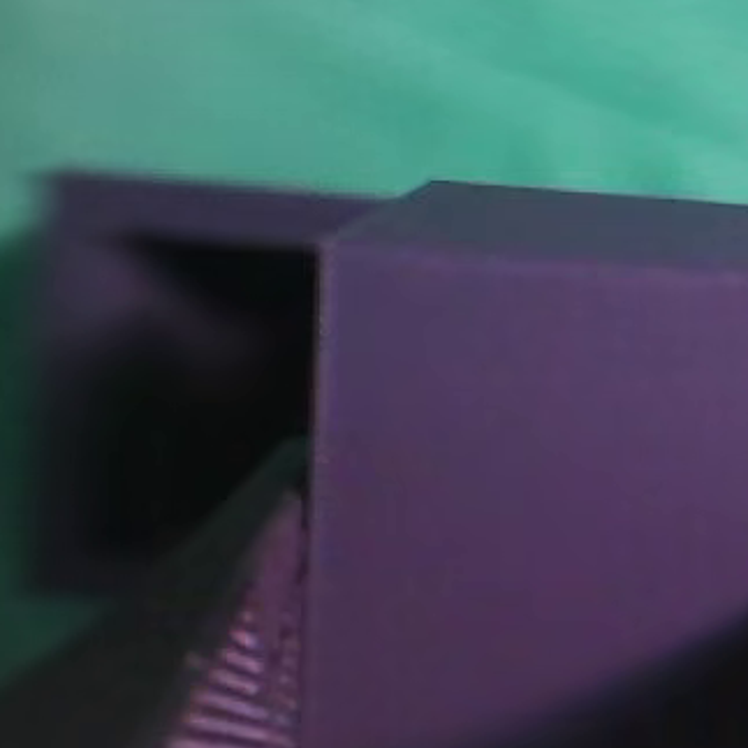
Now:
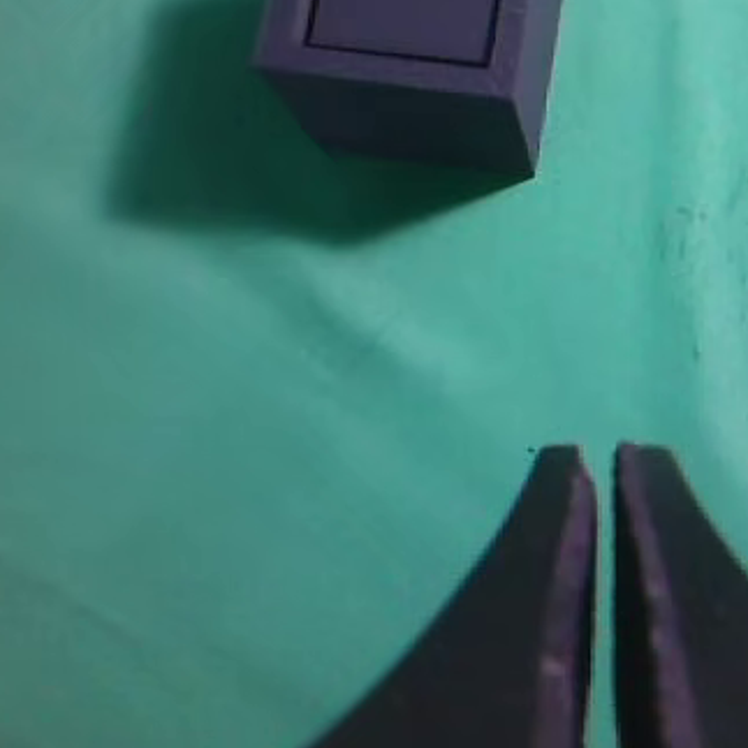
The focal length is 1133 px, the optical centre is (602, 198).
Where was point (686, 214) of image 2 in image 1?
hidden
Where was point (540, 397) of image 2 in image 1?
out of view
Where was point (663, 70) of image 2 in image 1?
hidden
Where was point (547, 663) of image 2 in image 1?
on the gripper
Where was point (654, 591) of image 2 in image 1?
on the gripper
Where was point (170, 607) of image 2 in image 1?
out of view
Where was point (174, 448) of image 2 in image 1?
out of view
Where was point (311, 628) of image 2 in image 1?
out of view
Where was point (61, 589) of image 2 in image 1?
out of view
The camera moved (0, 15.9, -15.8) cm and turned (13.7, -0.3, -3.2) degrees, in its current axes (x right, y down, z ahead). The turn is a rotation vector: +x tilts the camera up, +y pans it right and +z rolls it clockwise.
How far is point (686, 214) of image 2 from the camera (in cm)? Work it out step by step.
In image 1: hidden, so can't triangulate
Depth ≈ 42.4 cm
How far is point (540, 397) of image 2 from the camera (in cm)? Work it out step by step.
In image 1: out of view, so can't triangulate
Depth ≈ 40.1 cm
